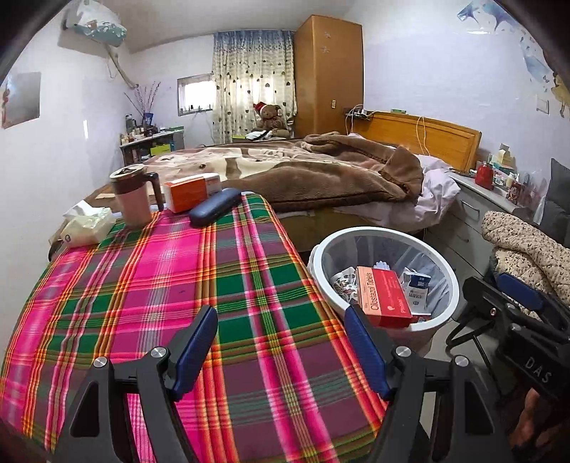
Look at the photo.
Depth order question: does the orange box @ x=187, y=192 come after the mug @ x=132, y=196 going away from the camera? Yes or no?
Yes

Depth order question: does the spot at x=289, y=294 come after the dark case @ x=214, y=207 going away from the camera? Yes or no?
No

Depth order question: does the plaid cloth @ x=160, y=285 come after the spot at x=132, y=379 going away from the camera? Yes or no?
Yes

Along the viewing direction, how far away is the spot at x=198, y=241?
36.5cm

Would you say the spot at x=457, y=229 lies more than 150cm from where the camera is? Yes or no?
No

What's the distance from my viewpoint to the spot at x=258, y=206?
47.2cm

